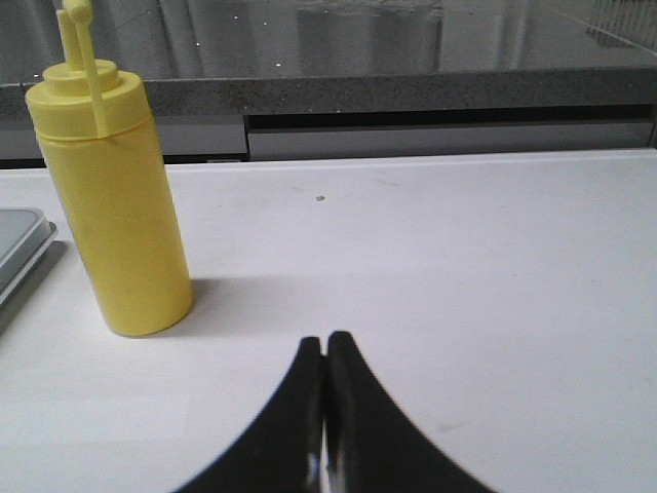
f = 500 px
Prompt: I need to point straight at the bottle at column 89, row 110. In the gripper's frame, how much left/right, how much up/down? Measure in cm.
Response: left: 12 centimeters, up: 4 centimeters

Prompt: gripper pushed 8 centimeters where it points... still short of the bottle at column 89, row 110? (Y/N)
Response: Y

